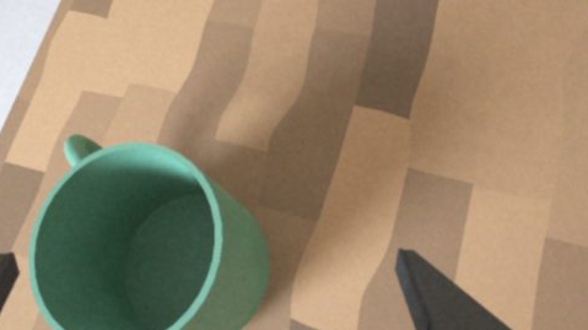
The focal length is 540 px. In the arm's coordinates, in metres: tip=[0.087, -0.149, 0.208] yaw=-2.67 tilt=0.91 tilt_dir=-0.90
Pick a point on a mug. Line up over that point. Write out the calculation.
Mug: pixel (144, 253)
Going straight down, the gripper lands at: (303, 297)
Gap right in the picture ≈ -0.095 m
Gap up in the picture ≈ 0.027 m
Picture right, in the arm's axes = (cos(yaw), sin(yaw)) = (cos(-2.67), sin(-2.67)) = (-0.891, -0.454)
Picture up, in the arm's axes = (-sin(yaw), cos(yaw)) = (0.454, -0.891)
Move = gap right · picture right + gap up · picture up = -0.095 · (-0.891, -0.454) + 0.027 · (0.454, -0.891) = (0.097, 0.019) m
Goal = tip + move = (0.087, -0.149) + (0.097, 0.019) = (0.184, -0.130) m
Distance to move = √(0.097² + 0.019²) = 0.099 m
Lined up before moving (within 0.02 m)? 0.099 ≥ 0.02, so no
